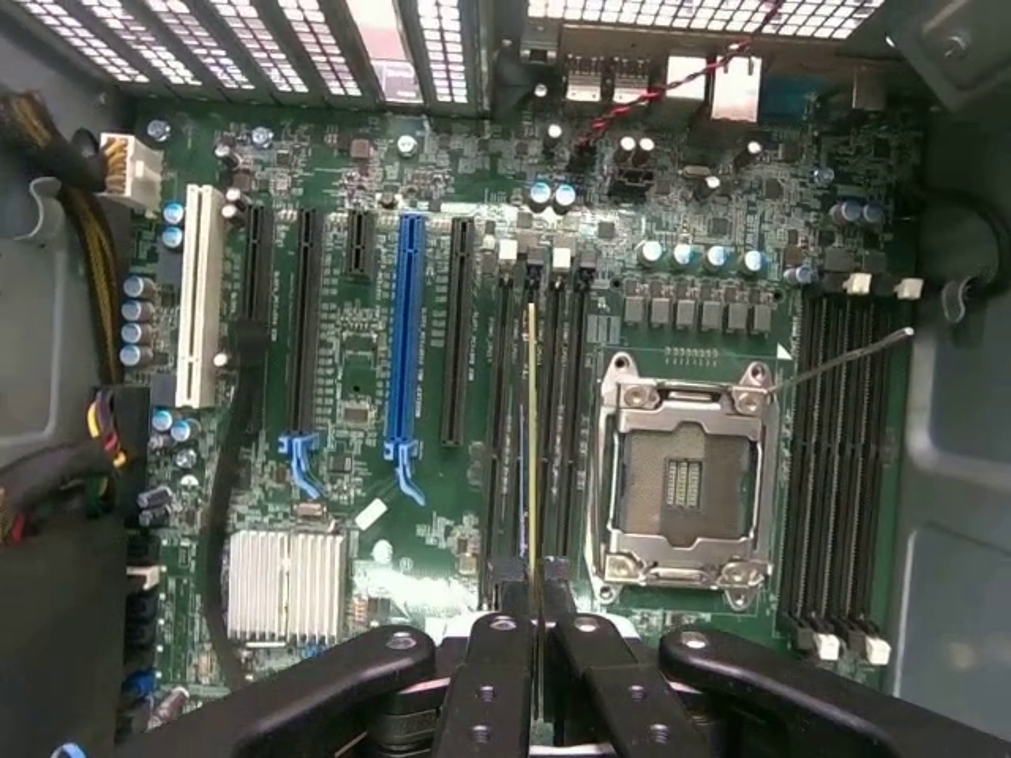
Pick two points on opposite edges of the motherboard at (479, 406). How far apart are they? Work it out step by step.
Physical size ≈ 30.7 cm
Opposite edges: (152, 404), (902, 409)
Size in pixels = √((902 − 152)² + (409 − 404)²) = 750 px
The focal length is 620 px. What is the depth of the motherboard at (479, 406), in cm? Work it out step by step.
Depth = focal length × physical size / size in pixels = 620 × 30.7 / 750 = 25.4 cm
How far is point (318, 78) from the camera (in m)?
0.23
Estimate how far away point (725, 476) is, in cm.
25.3
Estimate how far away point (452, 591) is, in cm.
25.6
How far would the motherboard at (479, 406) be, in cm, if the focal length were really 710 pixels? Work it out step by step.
Depth = focal length × physical size / size in pixels = 710 × 30.7 / 750 = 29.1 cm
